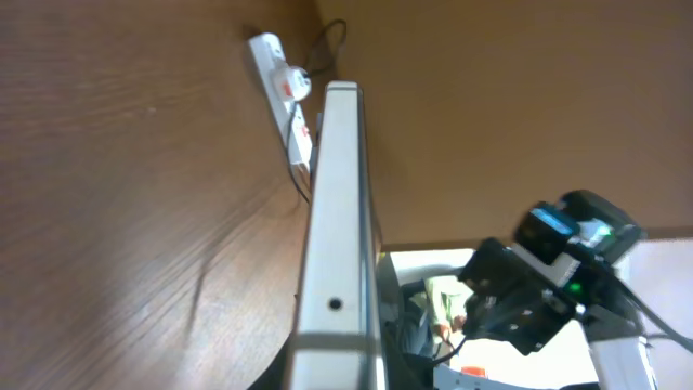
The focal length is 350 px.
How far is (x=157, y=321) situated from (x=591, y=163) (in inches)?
35.50

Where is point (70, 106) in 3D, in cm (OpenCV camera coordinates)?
(-21.4, -6.9, 26.9)

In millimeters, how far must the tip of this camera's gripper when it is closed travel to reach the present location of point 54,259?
250

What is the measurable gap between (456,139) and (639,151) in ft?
1.274

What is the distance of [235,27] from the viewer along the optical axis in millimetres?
503

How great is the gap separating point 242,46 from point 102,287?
1.240 ft

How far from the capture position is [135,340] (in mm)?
287

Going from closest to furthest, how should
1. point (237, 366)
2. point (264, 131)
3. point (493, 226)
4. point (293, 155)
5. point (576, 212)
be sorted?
1. point (576, 212)
2. point (237, 366)
3. point (264, 131)
4. point (293, 155)
5. point (493, 226)

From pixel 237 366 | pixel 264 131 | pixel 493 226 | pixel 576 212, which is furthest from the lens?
pixel 493 226

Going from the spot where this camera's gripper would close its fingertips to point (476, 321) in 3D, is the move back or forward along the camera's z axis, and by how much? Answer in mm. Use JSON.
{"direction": "forward", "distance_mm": 198}

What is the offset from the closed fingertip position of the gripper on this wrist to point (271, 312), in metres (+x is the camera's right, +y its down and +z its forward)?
(-0.101, 0.123, 0.377)

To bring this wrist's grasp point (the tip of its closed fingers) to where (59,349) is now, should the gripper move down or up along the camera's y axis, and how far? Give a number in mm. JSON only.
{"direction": "down", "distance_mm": 70}

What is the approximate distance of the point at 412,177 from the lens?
973 mm

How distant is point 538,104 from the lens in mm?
792

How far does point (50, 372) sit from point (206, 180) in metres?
0.217

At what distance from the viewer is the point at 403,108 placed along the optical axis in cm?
90.6

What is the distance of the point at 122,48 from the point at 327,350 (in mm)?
366

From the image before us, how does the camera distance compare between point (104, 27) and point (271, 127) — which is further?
point (271, 127)

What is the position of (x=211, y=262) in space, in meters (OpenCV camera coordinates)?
(-0.147, 0.073, 0.382)

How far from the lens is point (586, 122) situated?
77.4cm

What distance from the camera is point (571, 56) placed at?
2.416 ft

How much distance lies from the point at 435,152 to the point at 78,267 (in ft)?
2.656

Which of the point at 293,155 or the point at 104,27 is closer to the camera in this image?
the point at 104,27

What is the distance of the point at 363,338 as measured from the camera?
67 millimetres

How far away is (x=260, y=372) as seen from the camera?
0.429m

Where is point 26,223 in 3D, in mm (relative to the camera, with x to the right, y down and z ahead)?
(-212, 18, 230)
